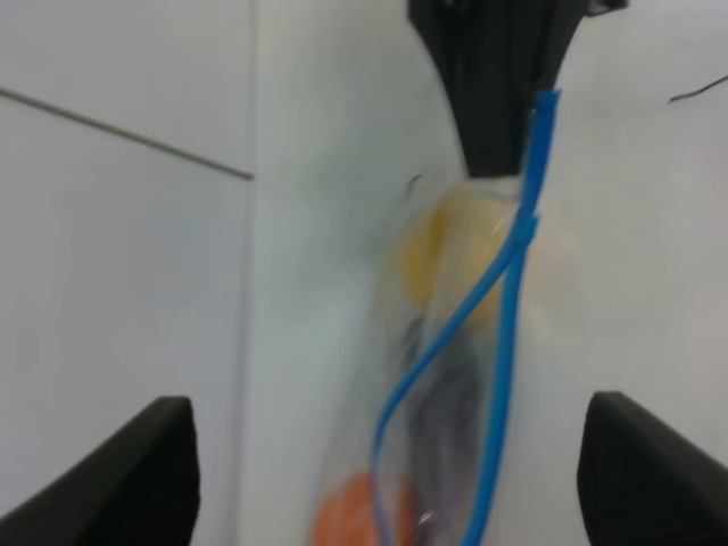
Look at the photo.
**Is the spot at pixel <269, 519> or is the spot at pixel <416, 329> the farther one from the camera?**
The spot at pixel <269, 519>.

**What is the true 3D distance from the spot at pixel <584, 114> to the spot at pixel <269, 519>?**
37.3 cm.

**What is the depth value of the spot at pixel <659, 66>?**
38.7 cm.

